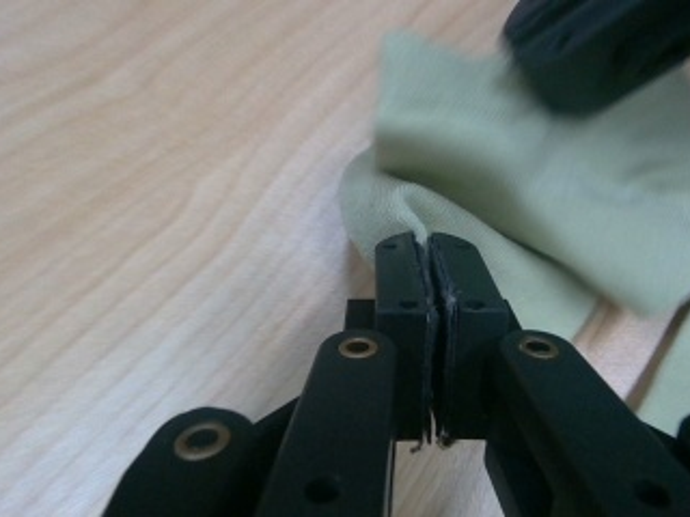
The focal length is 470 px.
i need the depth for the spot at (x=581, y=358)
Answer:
67 millimetres
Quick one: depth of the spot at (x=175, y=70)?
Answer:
172 millimetres
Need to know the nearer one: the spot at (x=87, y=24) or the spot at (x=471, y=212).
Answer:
the spot at (x=471, y=212)
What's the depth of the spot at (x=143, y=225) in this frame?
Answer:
141 millimetres
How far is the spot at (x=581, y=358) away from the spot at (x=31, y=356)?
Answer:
129 millimetres
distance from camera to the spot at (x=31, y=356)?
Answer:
124 millimetres
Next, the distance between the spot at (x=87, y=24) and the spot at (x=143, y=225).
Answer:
100 millimetres
